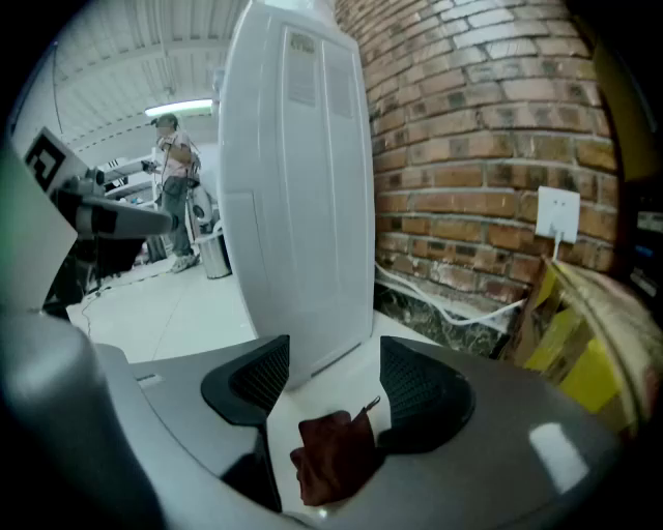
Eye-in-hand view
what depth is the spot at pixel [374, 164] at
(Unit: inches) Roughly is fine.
17 in
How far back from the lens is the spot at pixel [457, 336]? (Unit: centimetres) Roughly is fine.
32 cm
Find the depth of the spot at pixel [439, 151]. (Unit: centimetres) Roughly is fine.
28 cm
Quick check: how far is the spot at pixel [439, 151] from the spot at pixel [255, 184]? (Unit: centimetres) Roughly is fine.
39 cm
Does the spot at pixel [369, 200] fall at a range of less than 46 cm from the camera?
yep
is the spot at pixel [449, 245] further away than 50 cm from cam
nope
